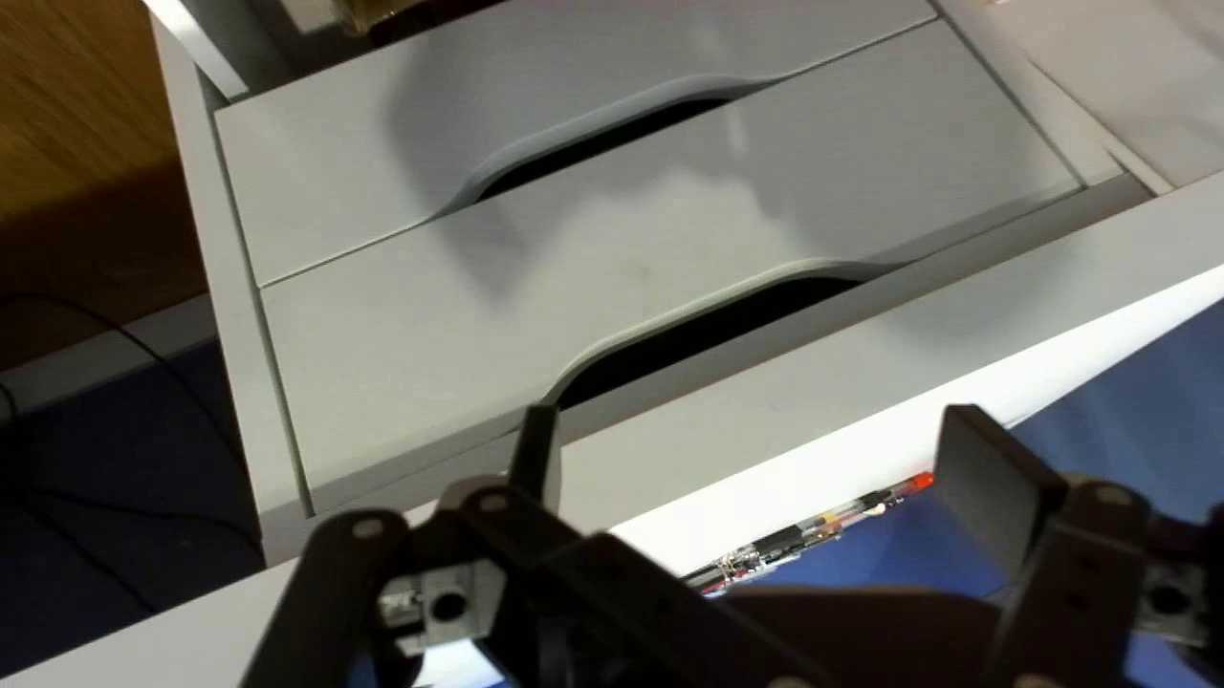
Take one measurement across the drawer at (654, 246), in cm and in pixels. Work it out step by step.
True span ≈ 32.4 cm
Edge pixels: (287, 402), (1006, 97)
Span in pixels = sqrt((1006 - 287)^2 + (402 - 97)^2) = 781 px
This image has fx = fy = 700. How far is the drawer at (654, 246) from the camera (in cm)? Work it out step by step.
Depth = focal length * true span / span in pixels = 700 * 32.4 / 781 = 29.0 cm
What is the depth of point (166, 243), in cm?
101.5
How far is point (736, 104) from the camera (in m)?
0.314
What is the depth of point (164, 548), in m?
1.015
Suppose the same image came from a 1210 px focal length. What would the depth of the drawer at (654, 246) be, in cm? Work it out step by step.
Depth = focal length * true span / span in pixels = 1210 * 32.4 / 781 = 50.2 cm
